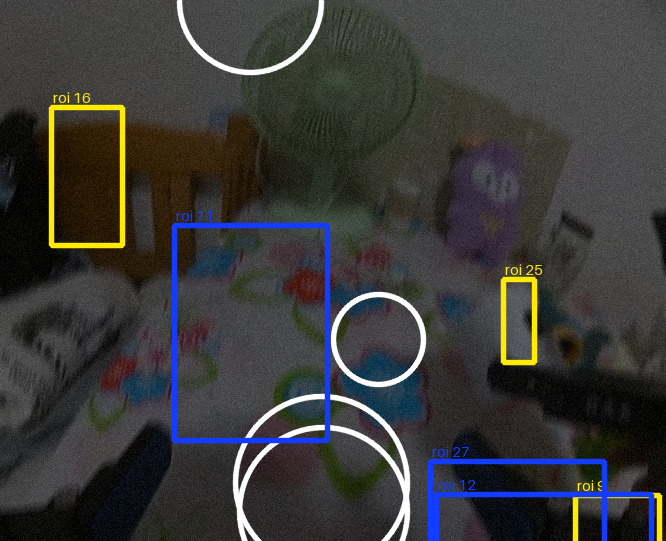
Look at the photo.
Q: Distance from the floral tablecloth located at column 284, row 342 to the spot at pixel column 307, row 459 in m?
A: 0.112 metres
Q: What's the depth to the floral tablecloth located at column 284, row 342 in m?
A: 0.285 metres
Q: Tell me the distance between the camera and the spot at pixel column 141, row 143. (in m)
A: 0.556 metres
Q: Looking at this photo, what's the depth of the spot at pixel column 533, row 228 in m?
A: 0.615 metres
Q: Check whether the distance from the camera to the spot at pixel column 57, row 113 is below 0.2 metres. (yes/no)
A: no
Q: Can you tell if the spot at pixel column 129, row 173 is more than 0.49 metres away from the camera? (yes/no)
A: yes
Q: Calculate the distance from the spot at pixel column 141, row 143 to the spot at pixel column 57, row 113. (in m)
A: 0.309 metres
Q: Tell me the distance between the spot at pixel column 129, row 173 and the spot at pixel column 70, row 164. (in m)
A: 0.168 metres
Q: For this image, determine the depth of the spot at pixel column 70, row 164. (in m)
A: 0.570 metres
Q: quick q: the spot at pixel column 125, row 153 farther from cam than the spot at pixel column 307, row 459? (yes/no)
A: yes
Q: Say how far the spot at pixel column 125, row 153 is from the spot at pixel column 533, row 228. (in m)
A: 0.841 metres
